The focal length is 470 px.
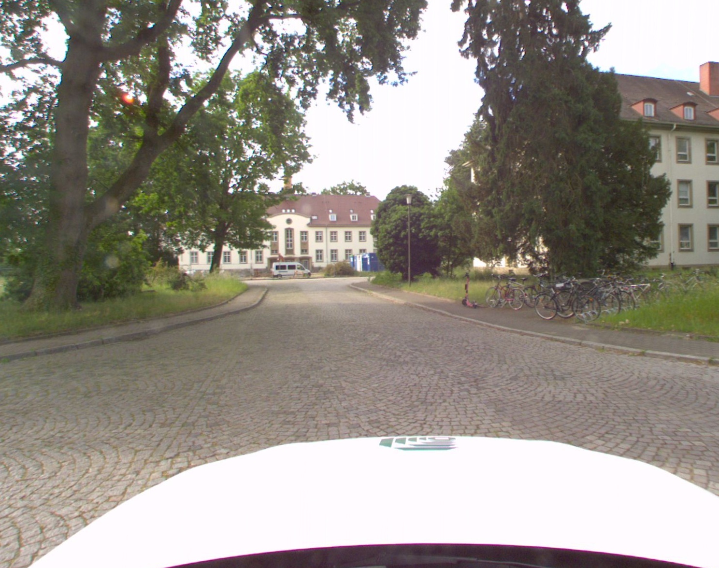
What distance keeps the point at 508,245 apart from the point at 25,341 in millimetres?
17717

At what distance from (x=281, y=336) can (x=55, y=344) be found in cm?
492

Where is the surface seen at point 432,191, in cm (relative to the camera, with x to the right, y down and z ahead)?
(504, -612, 3073)

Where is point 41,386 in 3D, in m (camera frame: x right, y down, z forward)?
(-4.27, 1.36, 7.01)

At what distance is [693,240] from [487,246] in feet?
74.1

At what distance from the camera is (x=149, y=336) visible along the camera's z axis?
1282 cm

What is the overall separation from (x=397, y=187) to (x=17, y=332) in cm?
2418

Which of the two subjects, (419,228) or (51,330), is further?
(419,228)

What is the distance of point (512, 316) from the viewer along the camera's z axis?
42.8 feet

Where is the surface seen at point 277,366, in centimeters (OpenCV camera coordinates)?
(-120, 124, 745)

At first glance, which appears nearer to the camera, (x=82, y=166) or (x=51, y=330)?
(x=51, y=330)

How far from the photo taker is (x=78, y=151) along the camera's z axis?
15.0 metres

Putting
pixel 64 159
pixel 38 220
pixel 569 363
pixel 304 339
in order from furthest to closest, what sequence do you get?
pixel 38 220 > pixel 64 159 > pixel 304 339 > pixel 569 363

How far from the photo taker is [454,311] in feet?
49.2

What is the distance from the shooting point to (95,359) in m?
9.25

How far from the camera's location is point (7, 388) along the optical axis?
23.1ft

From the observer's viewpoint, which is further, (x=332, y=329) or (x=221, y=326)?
(x=221, y=326)

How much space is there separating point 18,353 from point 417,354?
8080mm

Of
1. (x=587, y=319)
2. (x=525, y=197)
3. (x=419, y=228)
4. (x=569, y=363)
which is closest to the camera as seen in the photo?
(x=569, y=363)

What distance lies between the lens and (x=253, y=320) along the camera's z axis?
1433 cm

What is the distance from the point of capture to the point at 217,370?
24.2 ft

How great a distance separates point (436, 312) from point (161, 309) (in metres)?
9.39

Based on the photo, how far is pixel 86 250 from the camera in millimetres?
16745
